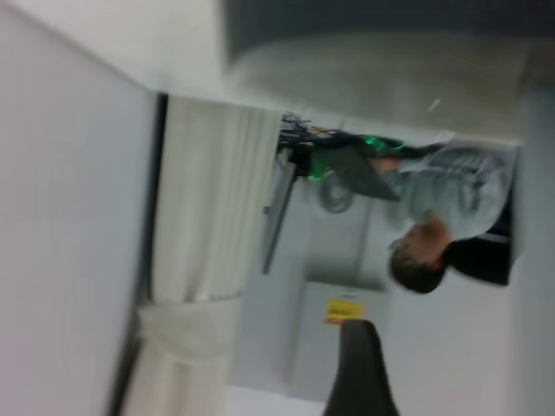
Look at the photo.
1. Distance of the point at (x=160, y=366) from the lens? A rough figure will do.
The point at (x=160, y=366) has a depth from the camera of 91 centimeters.
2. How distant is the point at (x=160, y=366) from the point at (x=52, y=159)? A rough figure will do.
The actual distance between the point at (x=52, y=159) and the point at (x=160, y=366) is close to 49 centimeters.
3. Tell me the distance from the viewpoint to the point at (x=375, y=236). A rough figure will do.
The range from the camera to the point at (x=375, y=236) is 350 centimeters.
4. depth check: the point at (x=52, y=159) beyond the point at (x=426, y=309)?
No
